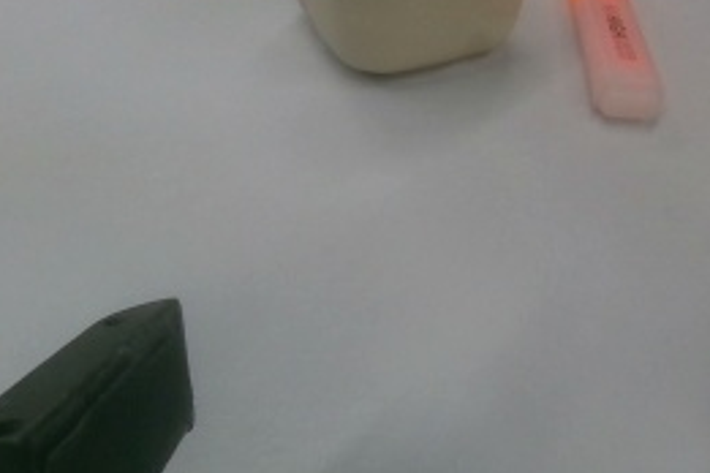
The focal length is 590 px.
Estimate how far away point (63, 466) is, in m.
0.061
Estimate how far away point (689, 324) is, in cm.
16.9
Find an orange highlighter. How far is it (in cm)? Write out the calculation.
Position in the image: (624, 85)
Edge pixels: (579, 48), (640, 34)
Span in the image = √((640 - 579)² + (48 - 34)²) = 63 px
Real span ≈ 2.4 cm
Distance = focal length × real span / span in the image = 590 × 2.4 / 63 = 22.5 cm
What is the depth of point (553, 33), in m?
0.265
